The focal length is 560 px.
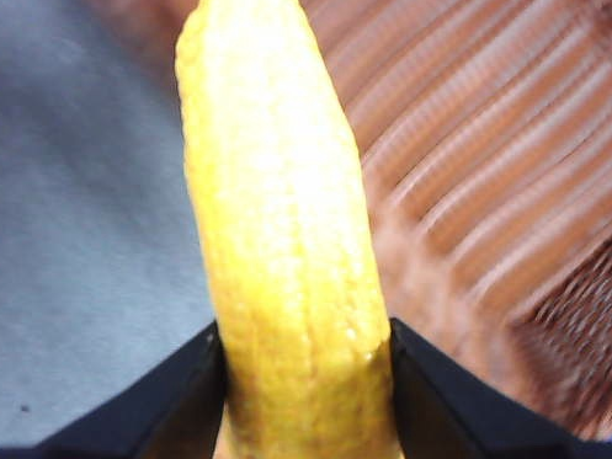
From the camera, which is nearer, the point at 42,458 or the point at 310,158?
the point at 42,458

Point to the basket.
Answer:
(495, 175)

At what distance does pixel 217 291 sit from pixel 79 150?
0.261m

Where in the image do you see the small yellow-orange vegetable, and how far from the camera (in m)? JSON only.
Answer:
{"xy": [280, 286], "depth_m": 0.104}

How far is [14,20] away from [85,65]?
4.9cm

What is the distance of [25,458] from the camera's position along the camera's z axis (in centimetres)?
8.3

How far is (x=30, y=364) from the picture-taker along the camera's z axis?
0.300m

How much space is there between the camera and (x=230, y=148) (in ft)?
0.352

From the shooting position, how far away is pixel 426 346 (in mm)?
108

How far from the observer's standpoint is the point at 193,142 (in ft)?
0.369

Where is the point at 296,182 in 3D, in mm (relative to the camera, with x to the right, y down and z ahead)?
(-2, -9, 106)

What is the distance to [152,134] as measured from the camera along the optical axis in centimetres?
35.1

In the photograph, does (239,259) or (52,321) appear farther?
(52,321)

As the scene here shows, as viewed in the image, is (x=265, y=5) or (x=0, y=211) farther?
(x=0, y=211)

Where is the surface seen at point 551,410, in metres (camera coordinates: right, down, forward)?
(0.046, 0.034, 0.107)

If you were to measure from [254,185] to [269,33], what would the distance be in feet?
0.106

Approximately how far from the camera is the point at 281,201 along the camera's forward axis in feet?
0.344

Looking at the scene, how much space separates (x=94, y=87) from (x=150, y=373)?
29.4 centimetres

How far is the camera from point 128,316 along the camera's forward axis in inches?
12.63
